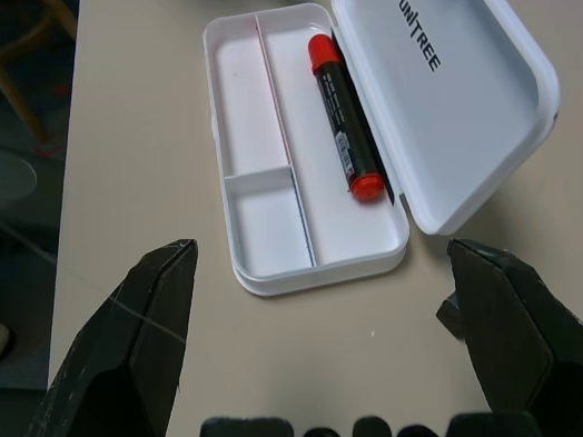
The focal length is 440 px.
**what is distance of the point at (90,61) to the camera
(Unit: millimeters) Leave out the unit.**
331

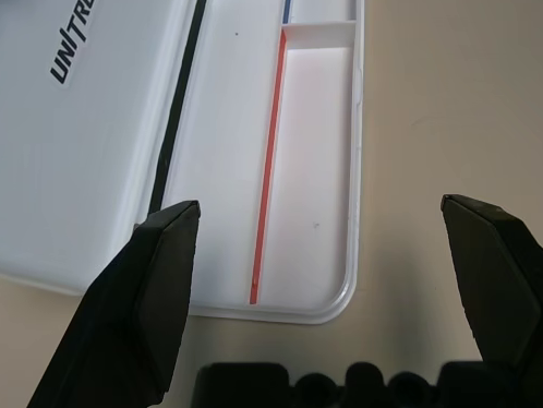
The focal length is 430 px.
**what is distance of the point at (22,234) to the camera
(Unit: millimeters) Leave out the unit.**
141

